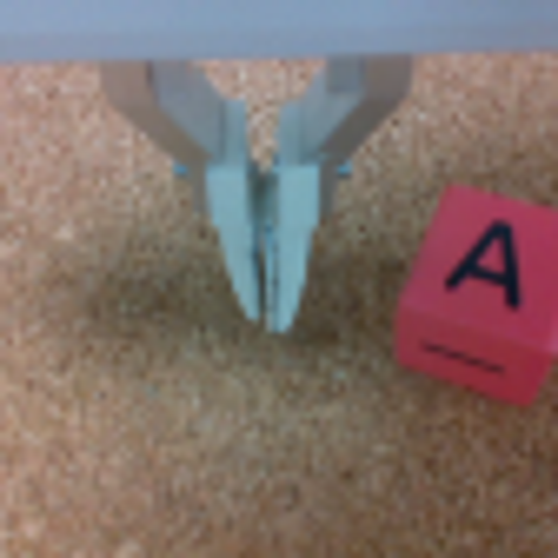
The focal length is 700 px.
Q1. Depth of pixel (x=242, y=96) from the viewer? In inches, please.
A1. 9.4

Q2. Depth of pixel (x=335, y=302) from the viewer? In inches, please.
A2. 7.7

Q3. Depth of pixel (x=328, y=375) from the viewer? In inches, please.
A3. 7.3

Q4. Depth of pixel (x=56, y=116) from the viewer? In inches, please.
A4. 9.5

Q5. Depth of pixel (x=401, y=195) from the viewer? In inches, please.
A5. 8.3

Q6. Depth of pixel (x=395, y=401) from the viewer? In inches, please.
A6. 7.1

